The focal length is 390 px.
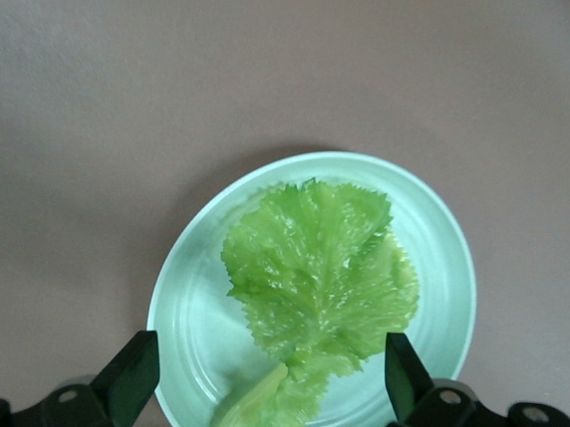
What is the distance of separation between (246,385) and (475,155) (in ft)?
0.69

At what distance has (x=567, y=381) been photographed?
307 millimetres

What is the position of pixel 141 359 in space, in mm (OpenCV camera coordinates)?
(-51, 52, 138)

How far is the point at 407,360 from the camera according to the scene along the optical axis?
0.412ft

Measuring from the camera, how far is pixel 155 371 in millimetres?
152

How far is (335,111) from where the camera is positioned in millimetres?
231

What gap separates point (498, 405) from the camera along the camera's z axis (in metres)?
0.29

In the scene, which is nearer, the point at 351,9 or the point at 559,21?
the point at 351,9

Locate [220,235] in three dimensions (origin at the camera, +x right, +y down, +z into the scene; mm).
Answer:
(-34, 12, 209)

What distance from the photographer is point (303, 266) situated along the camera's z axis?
216 millimetres

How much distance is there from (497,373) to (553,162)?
0.537 feet

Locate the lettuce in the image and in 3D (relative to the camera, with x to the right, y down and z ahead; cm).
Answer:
(318, 269), at (1.9, 3.1, 21.8)

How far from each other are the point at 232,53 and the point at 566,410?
37.5 cm

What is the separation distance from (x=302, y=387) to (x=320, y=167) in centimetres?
13.0

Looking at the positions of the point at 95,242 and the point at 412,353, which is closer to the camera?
the point at 412,353

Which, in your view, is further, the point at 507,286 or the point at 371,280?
the point at 507,286

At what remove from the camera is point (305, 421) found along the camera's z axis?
0.24 m

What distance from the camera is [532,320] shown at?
28.9 cm

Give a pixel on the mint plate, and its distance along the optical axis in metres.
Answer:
(188, 314), 0.211 metres
